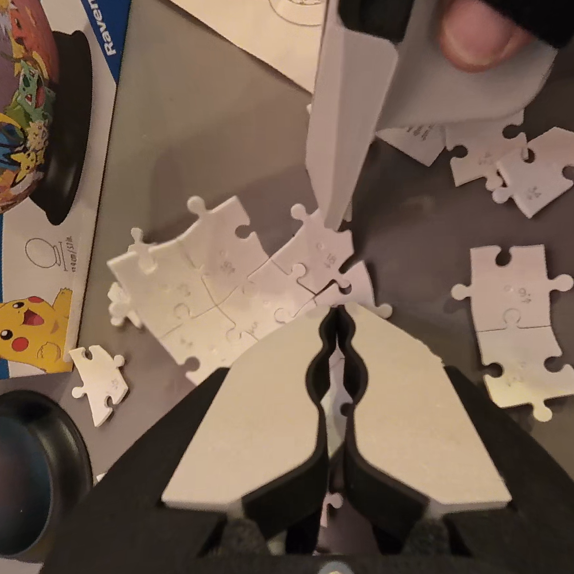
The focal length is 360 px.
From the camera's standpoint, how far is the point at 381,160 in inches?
5.78

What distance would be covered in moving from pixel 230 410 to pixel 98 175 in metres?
0.16

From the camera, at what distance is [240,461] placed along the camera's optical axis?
68 mm

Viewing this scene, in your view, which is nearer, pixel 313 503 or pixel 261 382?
pixel 313 503

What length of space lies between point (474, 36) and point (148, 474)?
0.364 ft

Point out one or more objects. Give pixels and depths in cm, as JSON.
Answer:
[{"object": "colourful puzzle box", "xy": [5, 141], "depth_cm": 16.5}, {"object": "grey table", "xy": [198, 132], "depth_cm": 18.4}, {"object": "black round stand", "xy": [21, 473], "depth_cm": 18.6}]

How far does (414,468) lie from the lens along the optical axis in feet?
0.20

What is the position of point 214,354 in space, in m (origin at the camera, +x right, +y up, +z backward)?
(-0.027, -0.029, -0.144)

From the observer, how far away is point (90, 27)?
191 millimetres

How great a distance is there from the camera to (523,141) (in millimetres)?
124

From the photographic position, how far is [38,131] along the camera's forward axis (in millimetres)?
175

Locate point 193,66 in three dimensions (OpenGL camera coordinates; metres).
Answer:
(-0.040, 0.097, -0.189)

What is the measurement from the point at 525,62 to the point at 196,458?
4.76 inches

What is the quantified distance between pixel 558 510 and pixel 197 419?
0.07 m

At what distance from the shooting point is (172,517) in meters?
0.06

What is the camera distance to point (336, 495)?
0.436 ft
